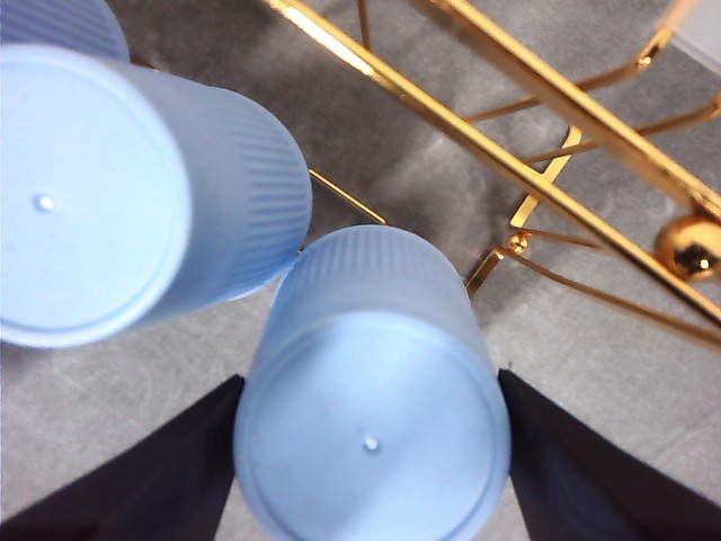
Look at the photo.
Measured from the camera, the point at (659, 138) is 23 cm away.
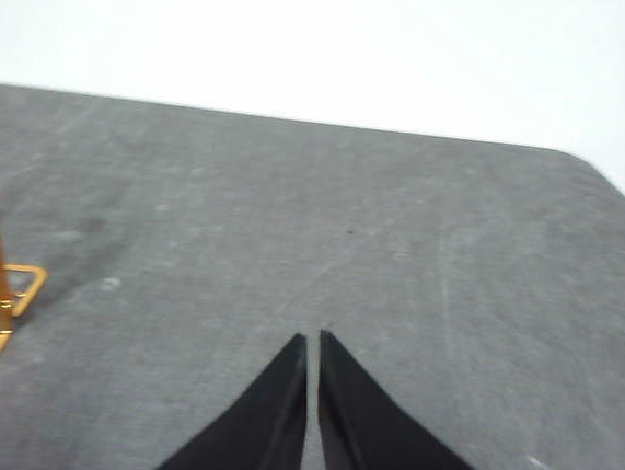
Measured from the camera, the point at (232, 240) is 37 cm away.
